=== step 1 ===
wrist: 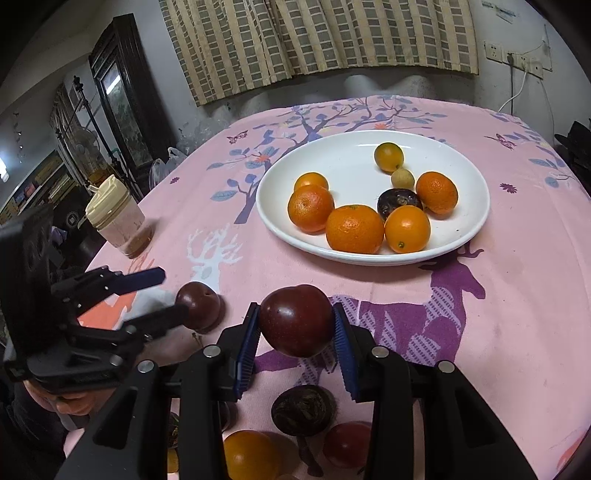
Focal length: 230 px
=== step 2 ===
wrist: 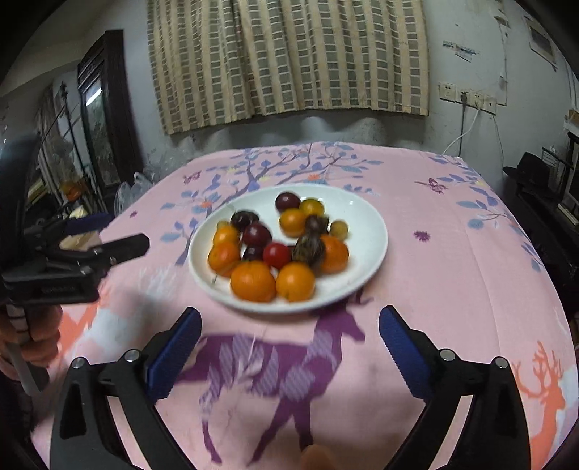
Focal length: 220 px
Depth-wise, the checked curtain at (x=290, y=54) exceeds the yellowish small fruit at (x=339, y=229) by 0.420 m.
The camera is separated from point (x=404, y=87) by 0.645 m.
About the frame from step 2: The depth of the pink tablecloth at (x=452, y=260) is 0.231 m.
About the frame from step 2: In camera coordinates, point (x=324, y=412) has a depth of 0.140 m.
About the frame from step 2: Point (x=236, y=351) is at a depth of 0.192 m.
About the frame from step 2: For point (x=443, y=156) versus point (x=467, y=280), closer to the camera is point (x=467, y=280).
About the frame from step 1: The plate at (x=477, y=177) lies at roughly 0.179 m from the camera.
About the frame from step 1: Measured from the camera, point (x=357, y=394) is 0.063 m away.
